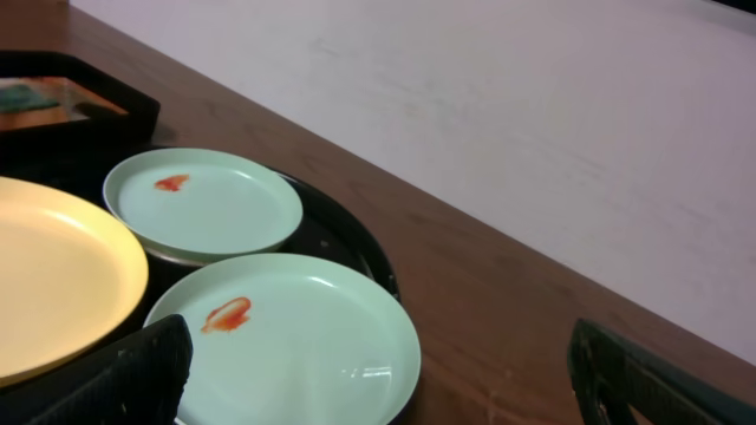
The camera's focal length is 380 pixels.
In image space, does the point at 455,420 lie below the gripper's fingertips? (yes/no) yes
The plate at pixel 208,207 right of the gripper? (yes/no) no
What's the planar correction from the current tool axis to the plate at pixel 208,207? 17.3 cm left and 8.9 cm down
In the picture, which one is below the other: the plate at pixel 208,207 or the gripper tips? the gripper tips
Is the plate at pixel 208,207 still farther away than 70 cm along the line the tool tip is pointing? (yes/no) no
